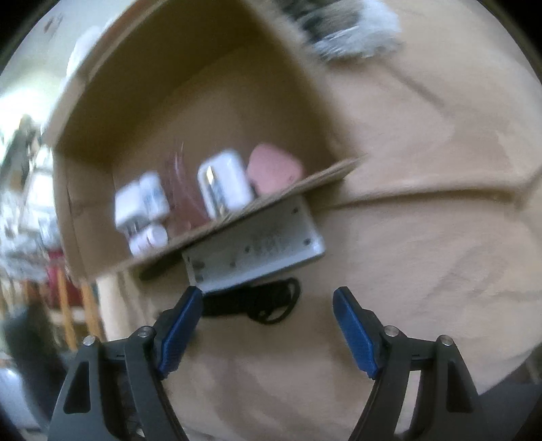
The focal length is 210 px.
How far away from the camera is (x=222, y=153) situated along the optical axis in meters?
0.173

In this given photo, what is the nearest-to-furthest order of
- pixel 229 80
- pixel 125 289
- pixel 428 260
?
1. pixel 428 260
2. pixel 229 80
3. pixel 125 289

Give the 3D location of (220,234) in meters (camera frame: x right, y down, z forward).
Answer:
(-0.039, -0.001, 0.163)

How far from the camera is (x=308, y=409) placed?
12.6 cm

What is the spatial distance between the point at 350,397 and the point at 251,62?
11.88 inches

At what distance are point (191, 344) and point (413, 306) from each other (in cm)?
19.7

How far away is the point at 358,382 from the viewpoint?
0.115 metres

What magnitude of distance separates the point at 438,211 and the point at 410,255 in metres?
0.038

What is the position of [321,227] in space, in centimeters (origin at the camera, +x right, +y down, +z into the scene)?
(3.7, -0.5, 14.3)

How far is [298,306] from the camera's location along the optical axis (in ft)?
0.470

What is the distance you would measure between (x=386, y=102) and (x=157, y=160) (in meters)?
0.237

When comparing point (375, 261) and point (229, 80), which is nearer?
point (375, 261)

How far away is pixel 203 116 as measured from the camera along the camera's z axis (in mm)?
174

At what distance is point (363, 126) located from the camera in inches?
5.39

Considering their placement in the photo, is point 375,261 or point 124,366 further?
point 375,261

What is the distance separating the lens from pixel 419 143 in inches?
4.61

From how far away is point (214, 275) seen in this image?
163 mm

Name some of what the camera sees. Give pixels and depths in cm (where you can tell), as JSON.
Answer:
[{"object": "fuzzy patterned throw", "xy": [342, 30]}, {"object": "flashlight", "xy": [250, 300], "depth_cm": 15.3}, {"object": "beige blanket", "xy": [423, 237], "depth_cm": 11.3}]
